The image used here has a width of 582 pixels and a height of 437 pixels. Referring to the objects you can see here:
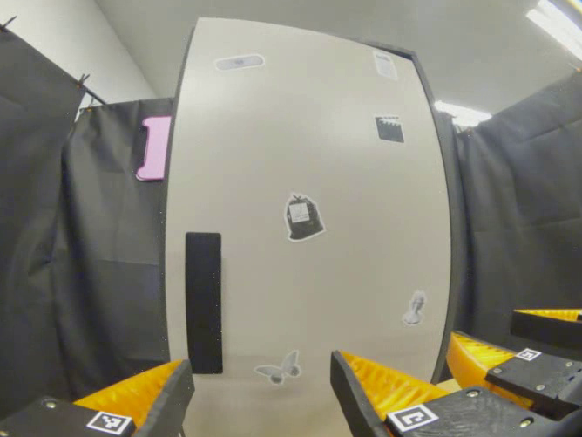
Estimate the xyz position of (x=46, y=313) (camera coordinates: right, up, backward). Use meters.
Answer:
(-0.853, -0.405, -0.652)

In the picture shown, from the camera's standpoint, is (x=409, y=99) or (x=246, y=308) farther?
(x=409, y=99)

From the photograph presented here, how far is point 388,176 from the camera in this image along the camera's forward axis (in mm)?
343

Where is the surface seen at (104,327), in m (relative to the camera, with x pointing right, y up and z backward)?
(-0.646, -0.454, -0.757)

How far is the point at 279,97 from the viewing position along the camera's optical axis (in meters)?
0.33

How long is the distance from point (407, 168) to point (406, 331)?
9.68 inches

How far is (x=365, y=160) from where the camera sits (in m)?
0.34

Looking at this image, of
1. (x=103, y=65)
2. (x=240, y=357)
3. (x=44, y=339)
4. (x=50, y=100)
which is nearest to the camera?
(x=240, y=357)

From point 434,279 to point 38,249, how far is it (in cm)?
115.2

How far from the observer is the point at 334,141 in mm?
334

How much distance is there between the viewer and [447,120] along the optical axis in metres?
1.21

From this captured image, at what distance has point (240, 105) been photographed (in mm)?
317

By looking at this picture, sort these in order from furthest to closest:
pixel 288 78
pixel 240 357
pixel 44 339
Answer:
pixel 44 339, pixel 288 78, pixel 240 357

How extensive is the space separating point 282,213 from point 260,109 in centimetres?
15.0

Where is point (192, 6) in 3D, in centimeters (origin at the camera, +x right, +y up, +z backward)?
(-65.6, 182.1, -141.0)

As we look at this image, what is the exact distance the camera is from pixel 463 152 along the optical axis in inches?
44.24

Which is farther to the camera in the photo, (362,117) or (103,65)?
(103,65)

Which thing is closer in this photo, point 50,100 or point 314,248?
point 314,248

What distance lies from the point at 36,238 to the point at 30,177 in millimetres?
262

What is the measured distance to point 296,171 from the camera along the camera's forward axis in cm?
31.9

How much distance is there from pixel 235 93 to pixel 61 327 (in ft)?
3.53

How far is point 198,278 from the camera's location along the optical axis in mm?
278

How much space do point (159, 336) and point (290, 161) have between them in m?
0.85
